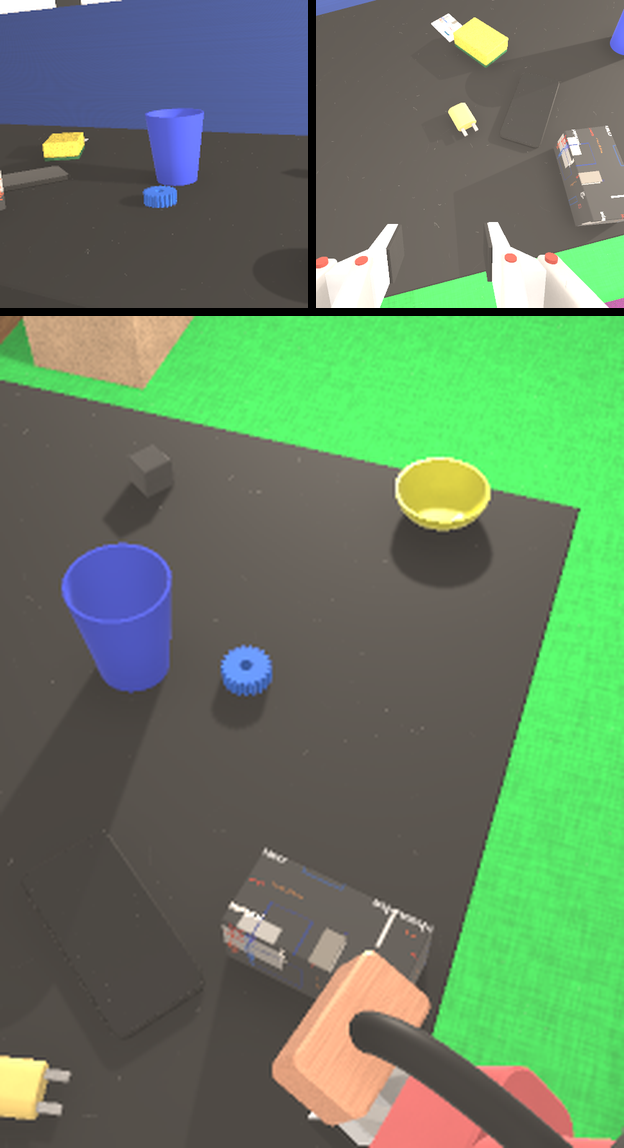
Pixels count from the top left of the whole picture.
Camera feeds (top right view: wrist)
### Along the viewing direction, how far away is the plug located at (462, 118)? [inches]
16.1 inches.

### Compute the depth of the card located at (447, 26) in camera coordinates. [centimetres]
53.9 centimetres.

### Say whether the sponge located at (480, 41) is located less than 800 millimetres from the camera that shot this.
Yes.

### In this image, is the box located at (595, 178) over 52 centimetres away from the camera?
No.

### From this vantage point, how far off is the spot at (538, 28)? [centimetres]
51.6 centimetres.

